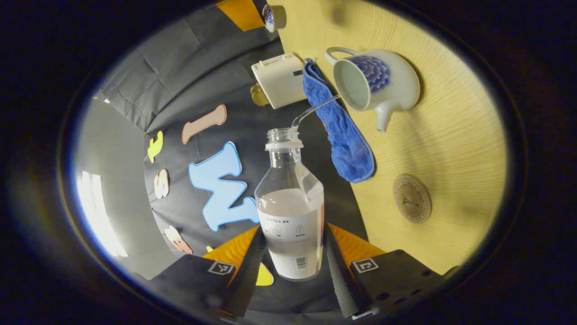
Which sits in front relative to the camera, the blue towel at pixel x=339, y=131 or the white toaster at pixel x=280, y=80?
The blue towel sits closer.
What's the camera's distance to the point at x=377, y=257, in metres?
0.061 metres, roughly.
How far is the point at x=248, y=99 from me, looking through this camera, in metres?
0.667 metres from the camera.
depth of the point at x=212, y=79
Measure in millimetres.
The point at x=212, y=79 sits about 671 millimetres away.
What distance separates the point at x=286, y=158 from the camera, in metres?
I'd estimate 0.111 metres.
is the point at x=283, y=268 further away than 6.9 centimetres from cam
yep
